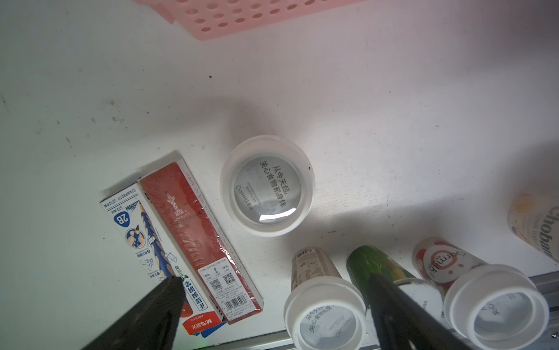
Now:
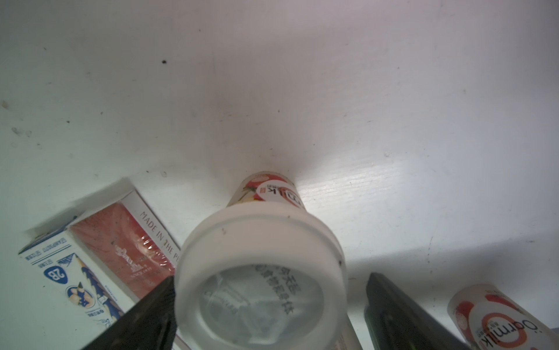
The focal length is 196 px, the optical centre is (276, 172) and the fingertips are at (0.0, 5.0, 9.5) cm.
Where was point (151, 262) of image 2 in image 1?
[189, 208]
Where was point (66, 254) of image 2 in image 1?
[133, 201]
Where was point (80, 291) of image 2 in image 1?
[136, 233]
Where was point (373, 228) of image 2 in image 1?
[344, 188]
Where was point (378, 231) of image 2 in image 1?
[348, 190]
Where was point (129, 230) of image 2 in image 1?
[179, 182]
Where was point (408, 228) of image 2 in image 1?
[369, 187]
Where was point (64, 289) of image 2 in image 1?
[125, 232]
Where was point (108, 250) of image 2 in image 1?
[162, 198]
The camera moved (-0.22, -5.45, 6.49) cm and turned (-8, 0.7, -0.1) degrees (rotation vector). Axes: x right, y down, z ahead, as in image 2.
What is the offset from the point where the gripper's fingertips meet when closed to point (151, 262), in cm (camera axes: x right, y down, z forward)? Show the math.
Match in image 1: (189, 208)
Lens distortion: small
Without the rotation = (189, 208) rotated by (8, -0.7, 0.1) degrees = (187, 180)
Disparity in y = 180 − 262 = -82 px
Pixels from centre = 180 − 172 = 8 px
Depth = (focal length × move down − pixels from centre × move ahead) ÷ disparity = (196 × (-5.45) − 8 × 6.49) ÷ (-82) = (-1068.2 − 51.92) ÷ (-82) = -1120.12 ÷ (-82) = 13.7 cm
Right of the camera ≈ -8.7 cm
Down from the camera ≈ 5.9 cm
From the fingertips = (right, down, depth) − fingertips = (-8.7, 5.9, 13.7) − (0.0, 5.0, 9.5) = (-8.7, 0.9, 4.2) cm
Between the fingers? no
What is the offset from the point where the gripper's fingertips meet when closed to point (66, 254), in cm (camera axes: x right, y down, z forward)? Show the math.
Match in image 1: (133, 201)
Lens distortion: small
Without the rotation = (133, 201) rotated by (8, -0.7, 0.1) degrees = (131, 173)
Disparity in y = 173 − 254 = -81 px
Pixels from centre = 173 − 172 = 1 px
Depth = (focal length × move down − pixels from centre × move ahead) ÷ disparity = (196 × (-5.45) − 1 × 6.49) ÷ (-81) = (-1068.2 − 6.49) ÷ (-81) = -1074.69 ÷ (-81) = 13.3 cm
Right of the camera ≈ -14.3 cm
Down from the camera ≈ 5.2 cm
From the fingertips = (right, down, depth) − fingertips = (-14.3, 5.2, 13.3) − (0.0, 5.0, 9.5) = (-14.3, 0.2, 3.8) cm
Between the fingers? no
